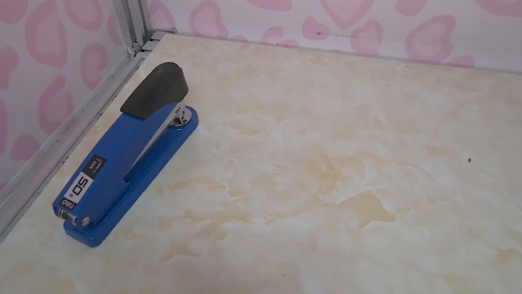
will need to grip the blue stapler, how wide is it
Roughly 2.1 inches

